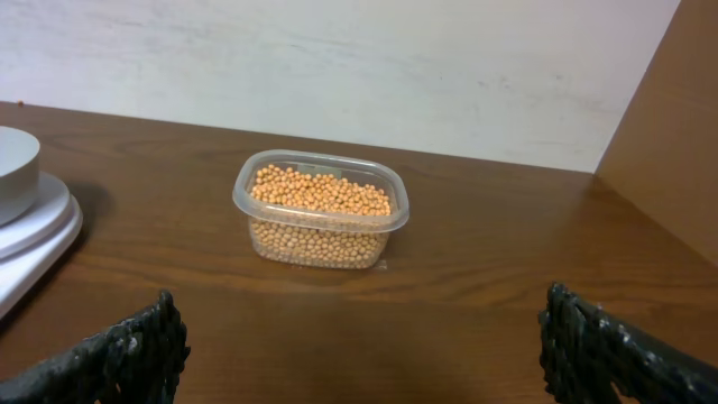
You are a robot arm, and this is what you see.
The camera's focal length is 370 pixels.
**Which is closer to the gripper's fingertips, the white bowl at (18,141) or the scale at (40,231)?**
The closer one is the scale.

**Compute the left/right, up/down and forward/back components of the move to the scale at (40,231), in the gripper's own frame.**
Go 24.9 cm to the left, 7.0 cm down and 17.5 cm forward.

